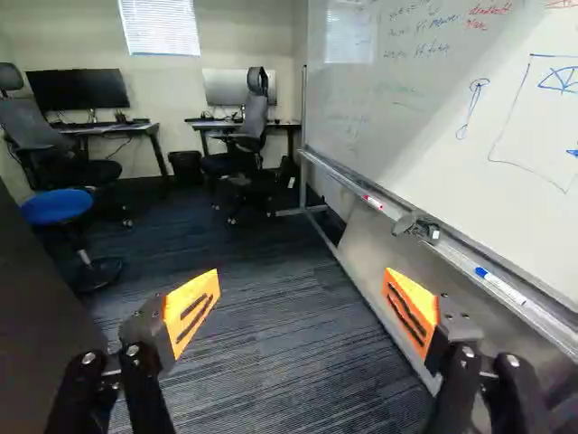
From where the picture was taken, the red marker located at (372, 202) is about 922 mm away.
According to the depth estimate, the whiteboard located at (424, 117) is 690 mm from the camera.
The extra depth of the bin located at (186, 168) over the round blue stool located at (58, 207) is 1629 mm.
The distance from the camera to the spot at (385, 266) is 1166 mm.
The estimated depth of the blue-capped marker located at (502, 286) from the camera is 512 mm.
